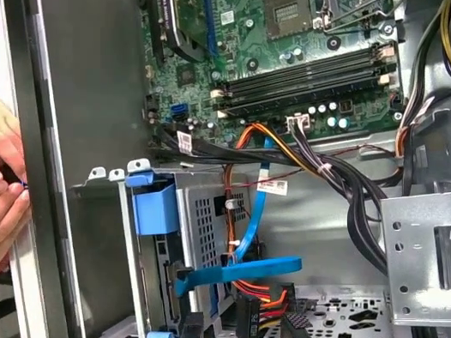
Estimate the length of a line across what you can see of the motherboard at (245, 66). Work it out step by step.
Actual size ≈ 24.5 cm
Endpoints: (146, 66), (397, 66)
Size in the image = 397 - 146 = 251 px
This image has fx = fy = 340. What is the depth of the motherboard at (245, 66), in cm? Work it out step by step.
Distance from the camera = focal length × actual size / size in the image = 340 × 24.5 / 251 = 33.2 cm
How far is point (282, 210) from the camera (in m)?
0.344
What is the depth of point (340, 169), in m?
0.250
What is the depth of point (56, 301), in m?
0.229
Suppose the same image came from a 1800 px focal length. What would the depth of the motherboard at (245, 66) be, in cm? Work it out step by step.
Distance from the camera = focal length × actual size / size in the image = 1800 × 24.5 / 251 = 175.7 cm
